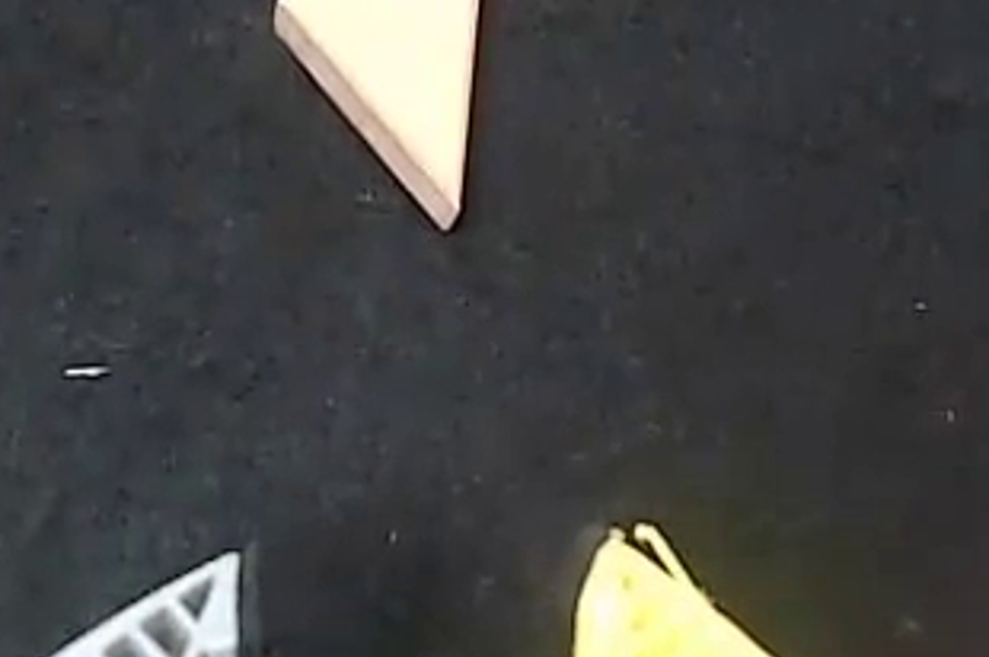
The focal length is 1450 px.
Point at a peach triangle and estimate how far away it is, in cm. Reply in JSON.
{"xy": [397, 43], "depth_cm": 18.1}
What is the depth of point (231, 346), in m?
0.17
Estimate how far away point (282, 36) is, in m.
0.18
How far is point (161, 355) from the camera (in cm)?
17.1
